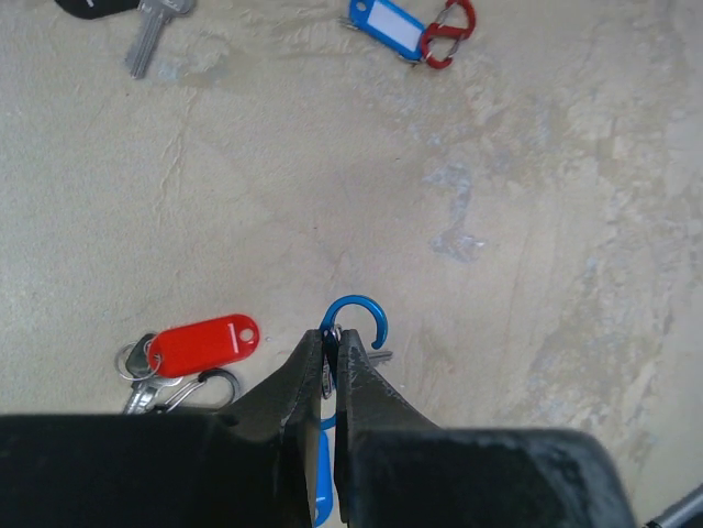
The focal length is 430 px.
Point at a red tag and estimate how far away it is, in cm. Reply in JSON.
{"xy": [181, 351], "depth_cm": 18.8}
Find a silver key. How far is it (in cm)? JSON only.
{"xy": [159, 19], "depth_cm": 18.4}
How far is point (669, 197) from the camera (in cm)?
32.6
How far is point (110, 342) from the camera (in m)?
0.181
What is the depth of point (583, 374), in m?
0.293
